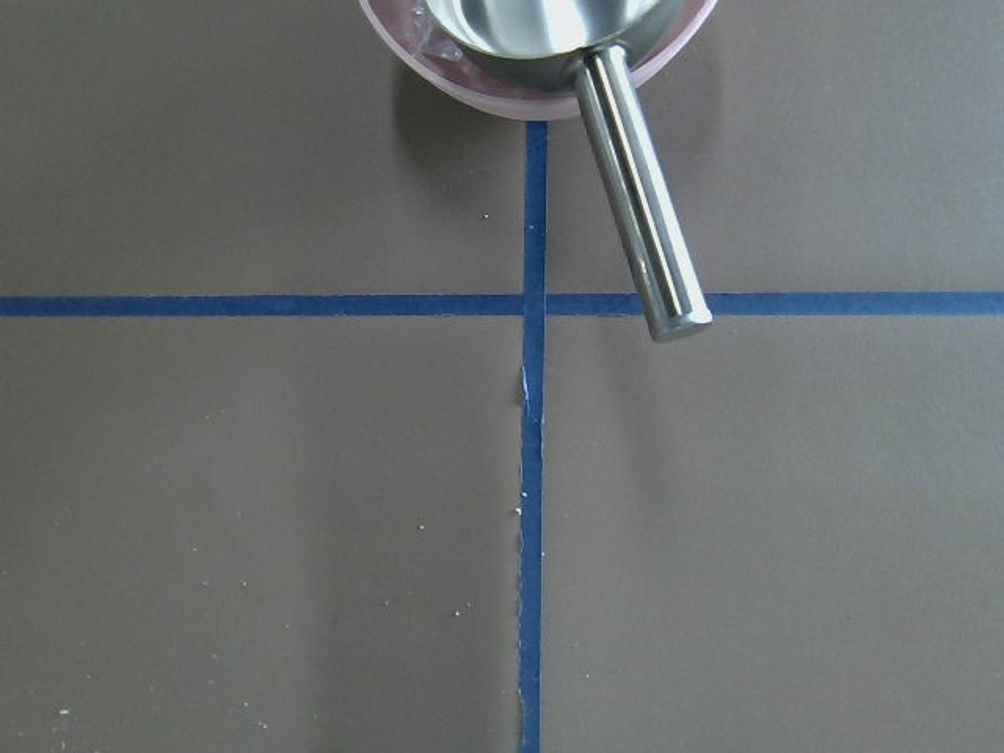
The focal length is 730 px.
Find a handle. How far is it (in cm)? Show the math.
Pixel: (664, 275)
Opposite edges: (591, 50), (684, 335)
Size in pixels = √((684 - 591)² + (335 - 50)²) = 300 px
Actual size ≈ 9.8 cm
Depth = focal length × actual size / size in pixels = 730 × 9.8 / 300 = 23.8 cm
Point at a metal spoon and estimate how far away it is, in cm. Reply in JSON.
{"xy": [552, 46], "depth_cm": 24.9}
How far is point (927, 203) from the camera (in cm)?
31.8
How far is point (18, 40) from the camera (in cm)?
36.6
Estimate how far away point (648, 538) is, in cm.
32.9
